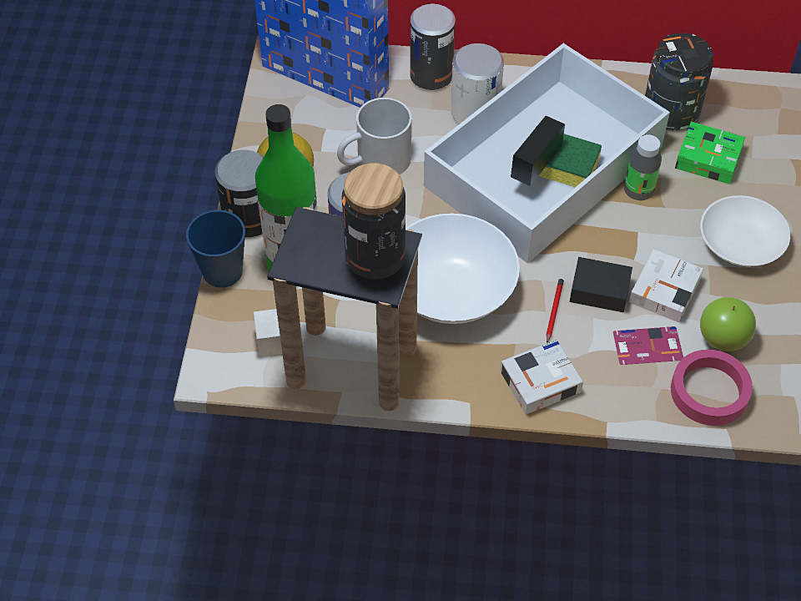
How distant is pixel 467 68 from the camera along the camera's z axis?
76.56 inches

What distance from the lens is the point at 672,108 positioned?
1.979 m

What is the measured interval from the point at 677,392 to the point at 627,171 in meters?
0.358

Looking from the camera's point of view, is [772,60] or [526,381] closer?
[526,381]

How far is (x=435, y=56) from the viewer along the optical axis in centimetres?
200.6

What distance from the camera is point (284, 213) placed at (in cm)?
173.2

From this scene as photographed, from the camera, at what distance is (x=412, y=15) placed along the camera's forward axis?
78.43 inches

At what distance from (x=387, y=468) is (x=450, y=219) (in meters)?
0.728

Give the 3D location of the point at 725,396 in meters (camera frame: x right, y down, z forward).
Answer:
(0.421, 0.124, 1.756)

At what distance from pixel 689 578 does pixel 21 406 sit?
1253 millimetres

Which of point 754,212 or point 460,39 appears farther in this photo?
point 460,39

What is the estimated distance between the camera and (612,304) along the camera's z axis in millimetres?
1822

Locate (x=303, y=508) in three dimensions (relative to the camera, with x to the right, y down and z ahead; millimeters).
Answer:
(-173, 370, 2407)

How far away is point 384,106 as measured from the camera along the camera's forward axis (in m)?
1.955

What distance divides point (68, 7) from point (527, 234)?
1727 millimetres

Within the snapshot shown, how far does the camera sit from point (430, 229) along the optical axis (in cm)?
186.6

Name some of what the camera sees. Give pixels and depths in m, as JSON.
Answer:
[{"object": "cube", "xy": [267, 332], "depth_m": 1.762}, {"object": "card", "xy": [647, 345], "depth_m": 1.800}]

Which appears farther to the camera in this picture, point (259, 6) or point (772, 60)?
point (772, 60)
